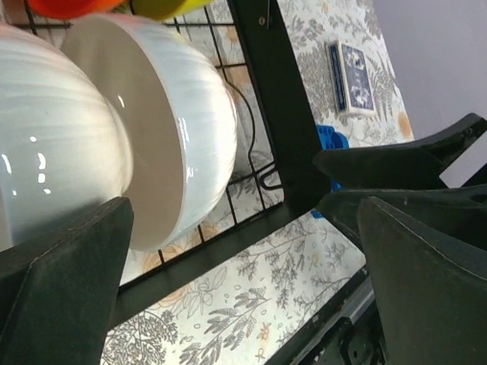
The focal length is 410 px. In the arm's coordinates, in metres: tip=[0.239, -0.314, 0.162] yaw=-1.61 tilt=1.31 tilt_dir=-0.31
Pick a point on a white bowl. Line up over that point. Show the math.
White bowl: pixel (156, 78)
Where the gripper would land: (177, 214)
Offset right in the image ≈ -0.026 m
Offset up in the image ≈ 0.050 m
Image right, in the arm's axes = (cos(yaw), sin(yaw)) = (cos(-1.61), sin(-1.61)) = (-0.039, -0.999)
Image up, in the arm's axes = (-sin(yaw), cos(yaw)) = (0.999, -0.039)
Move = offset right × image right + offset up × image up = -0.026 × (-0.039, -0.999) + 0.050 × (0.999, -0.039) = (0.051, 0.024) m
Goal = tip + move = (0.239, -0.314) + (0.051, 0.024) = (0.290, -0.290) m
Distance to move = √(0.051² + 0.024²) = 0.056 m
Already lined up (within 0.02 m)? 0.056 ≥ 0.02, so no
